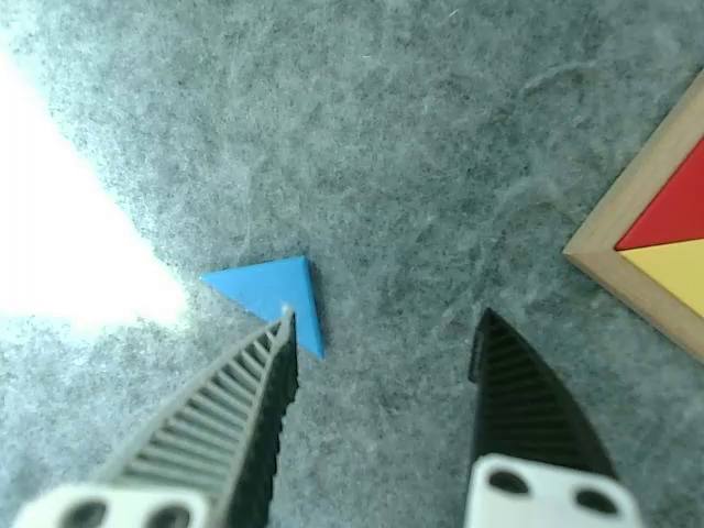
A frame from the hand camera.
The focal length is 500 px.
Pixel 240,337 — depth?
Approx. 17.0cm.
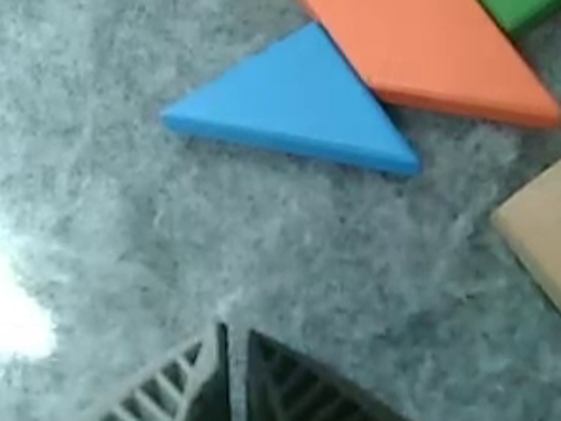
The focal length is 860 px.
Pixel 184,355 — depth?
Approx. 11.7cm.
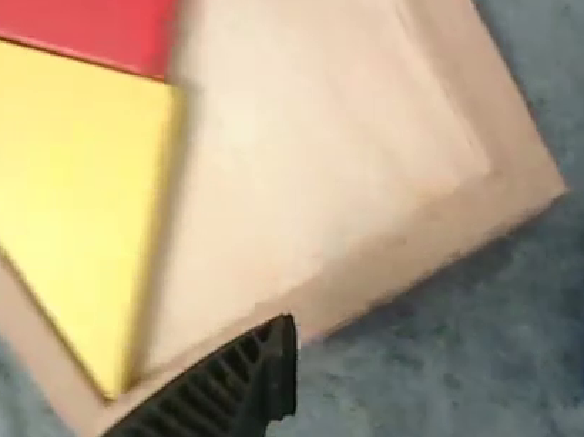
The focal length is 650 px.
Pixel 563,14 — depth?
Approx. 14.7cm.
